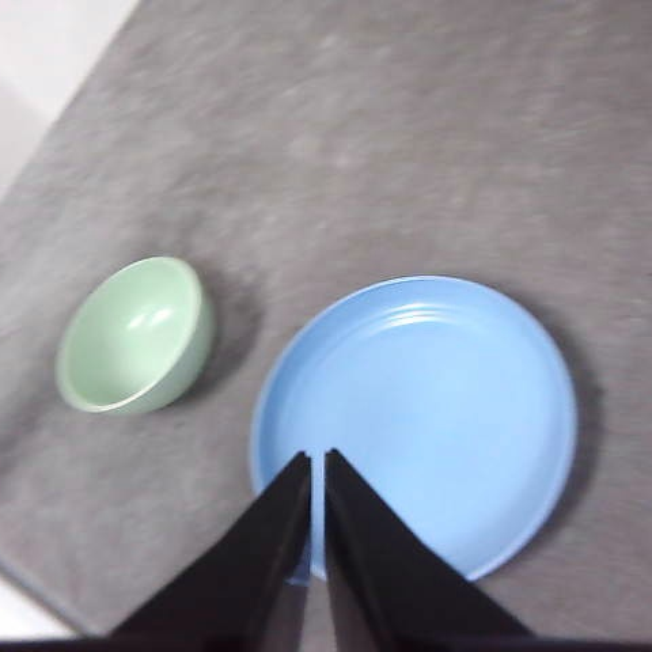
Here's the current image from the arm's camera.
Fingertips: closer than 20 cm to the blue plate at pixel (x=427, y=376)?
(A) No
(B) Yes
A
How far do the fingertips need to slide left or right to match up with the green bowl at pixel (x=133, y=349)?
(A) 16.0 cm to the left
(B) 16.0 cm to the right
A
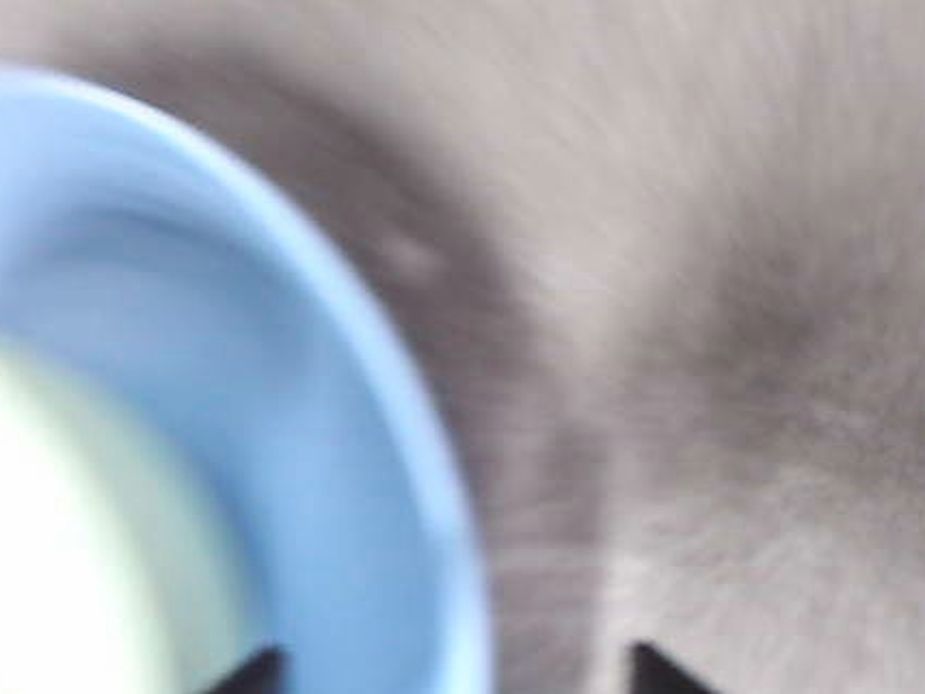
Fingertips: closer than 27 cm to the blue plate at pixel (x=37, y=208)?
(A) Yes
(B) No
A
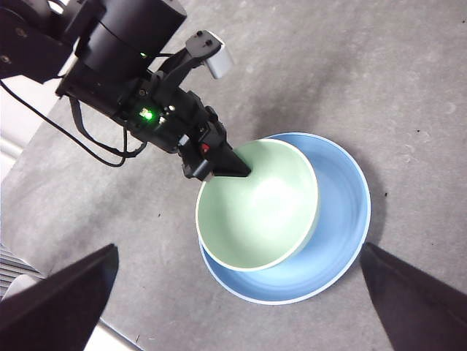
Fingertips: closer than 10 cm to the blue plate at pixel (x=311, y=270)?
(A) Yes
(B) No
B
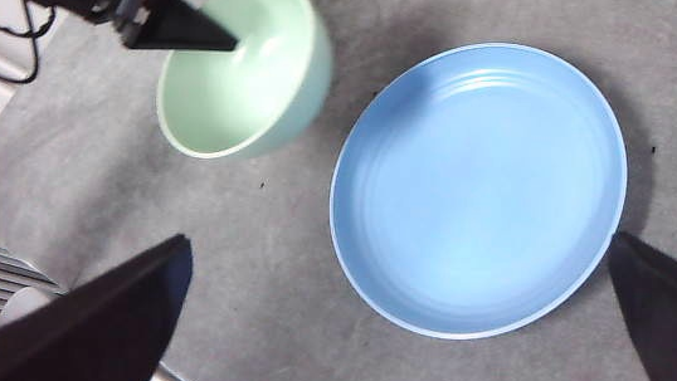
Fingertips: closer than 50 cm to the green bowl at pixel (x=237, y=103)?
(A) No
(B) Yes
B
